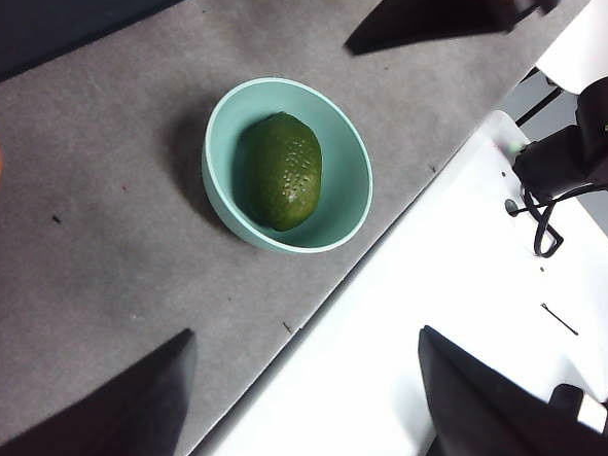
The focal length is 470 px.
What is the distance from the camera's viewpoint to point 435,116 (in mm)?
468

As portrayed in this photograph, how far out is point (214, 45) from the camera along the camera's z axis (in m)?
0.364

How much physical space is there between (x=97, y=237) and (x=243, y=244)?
93mm

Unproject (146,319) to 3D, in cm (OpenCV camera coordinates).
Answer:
(-9.4, 5.5, 28.0)

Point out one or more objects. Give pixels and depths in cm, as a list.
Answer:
- bowl [221, 155]: 33.0 cm

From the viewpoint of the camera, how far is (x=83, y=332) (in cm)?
26.2

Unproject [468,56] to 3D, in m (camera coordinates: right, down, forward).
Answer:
(0.186, -0.194, 0.528)

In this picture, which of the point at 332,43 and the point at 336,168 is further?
the point at 332,43

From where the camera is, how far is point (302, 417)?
30.9 cm

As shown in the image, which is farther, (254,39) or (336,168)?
(254,39)

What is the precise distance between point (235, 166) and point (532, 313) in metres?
0.320

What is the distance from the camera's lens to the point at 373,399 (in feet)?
1.112

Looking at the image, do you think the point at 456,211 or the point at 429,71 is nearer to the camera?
the point at 456,211

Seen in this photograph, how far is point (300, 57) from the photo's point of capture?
0.405 m

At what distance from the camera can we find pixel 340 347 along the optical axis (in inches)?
13.34

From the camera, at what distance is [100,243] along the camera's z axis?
0.920ft

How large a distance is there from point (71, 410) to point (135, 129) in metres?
0.259

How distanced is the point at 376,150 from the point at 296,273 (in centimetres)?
14.4
